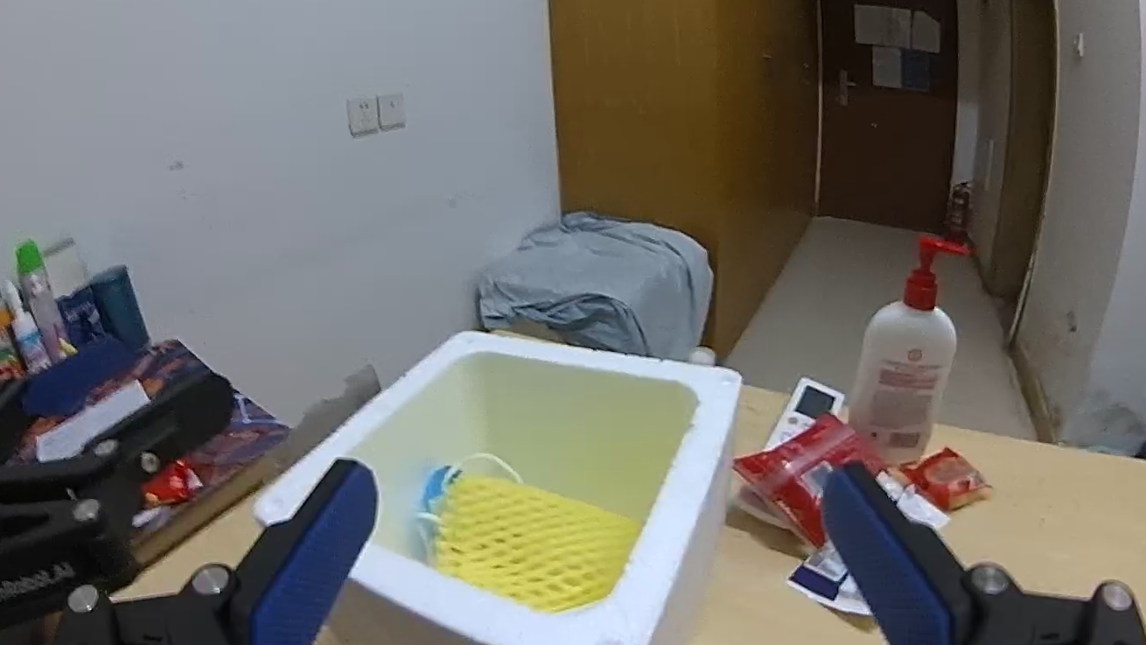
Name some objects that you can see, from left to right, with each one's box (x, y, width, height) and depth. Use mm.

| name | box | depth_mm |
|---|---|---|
| blue face mask | [417, 452, 107, 107] | 275 |
| yellow foam net | [432, 474, 207, 139] | 239 |
| gray cloth | [479, 213, 234, 148] | 1485 |
| red plastic packet | [733, 415, 153, 134] | 342 |
| white pump bottle | [848, 235, 120, 231] | 361 |
| red plastic packet | [898, 448, 94, 64] | 347 |

